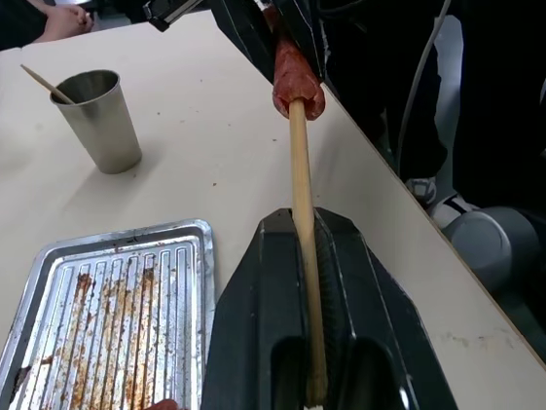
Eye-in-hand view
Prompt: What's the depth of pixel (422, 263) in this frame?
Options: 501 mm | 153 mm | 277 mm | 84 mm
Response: 277 mm

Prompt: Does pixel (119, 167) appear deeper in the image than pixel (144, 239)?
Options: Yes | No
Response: Yes

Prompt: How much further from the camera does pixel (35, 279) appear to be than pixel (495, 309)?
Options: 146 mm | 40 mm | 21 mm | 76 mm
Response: 40 mm

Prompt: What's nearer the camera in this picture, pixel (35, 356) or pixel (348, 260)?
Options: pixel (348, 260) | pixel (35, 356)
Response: pixel (348, 260)

